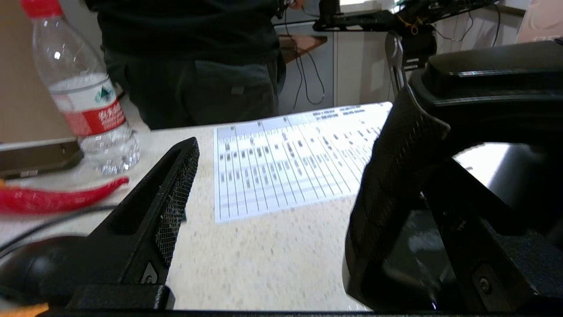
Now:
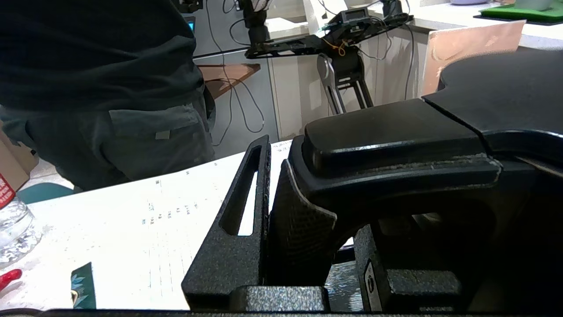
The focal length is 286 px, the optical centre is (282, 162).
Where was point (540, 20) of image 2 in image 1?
out of view
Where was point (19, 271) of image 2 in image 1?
[127, 178]
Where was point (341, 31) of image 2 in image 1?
[417, 7]
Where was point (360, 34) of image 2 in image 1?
[438, 12]
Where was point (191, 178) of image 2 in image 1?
[263, 128]
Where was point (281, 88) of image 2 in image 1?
[343, 65]
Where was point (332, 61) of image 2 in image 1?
[402, 39]
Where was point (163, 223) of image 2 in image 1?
[238, 160]
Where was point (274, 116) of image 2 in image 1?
[332, 93]
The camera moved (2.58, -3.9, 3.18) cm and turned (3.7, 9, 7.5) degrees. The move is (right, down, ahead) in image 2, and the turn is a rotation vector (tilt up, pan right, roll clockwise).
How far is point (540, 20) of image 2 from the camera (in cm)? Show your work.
Match in image 1: out of view, so can't triangulate
Depth: about 100.2 cm
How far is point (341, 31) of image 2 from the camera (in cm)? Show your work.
Match in image 1: (417, 7)
Lens distortion: small
Without the rotation = (417, 7) rotated by (-3.7, -9, -7.5) degrees = (344, 25)
Shift in y = 25 - 31 = -6 px, too small to triangulate
Depth: about 111.0 cm
